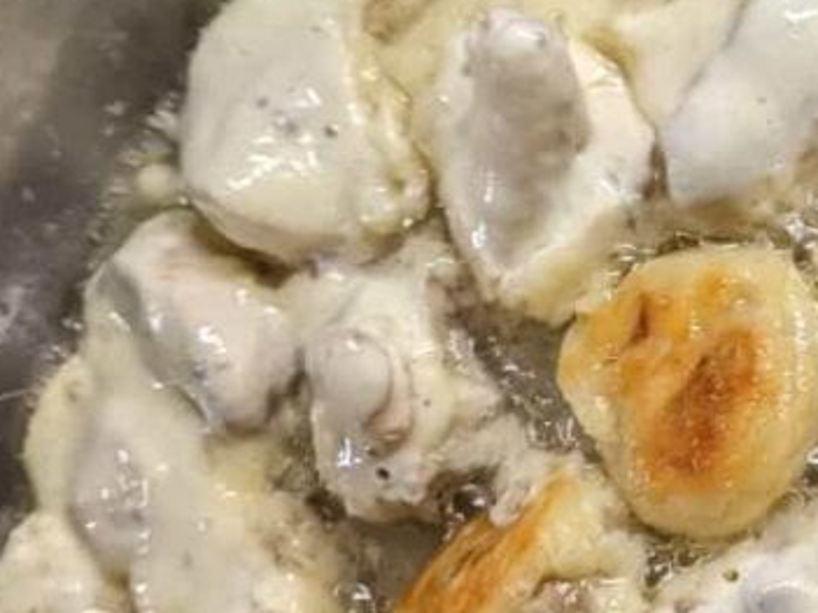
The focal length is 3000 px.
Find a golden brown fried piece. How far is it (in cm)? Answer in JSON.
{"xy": [702, 385], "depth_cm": 51.3}
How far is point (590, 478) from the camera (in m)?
0.528
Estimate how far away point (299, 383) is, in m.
0.539
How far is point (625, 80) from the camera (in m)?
0.540
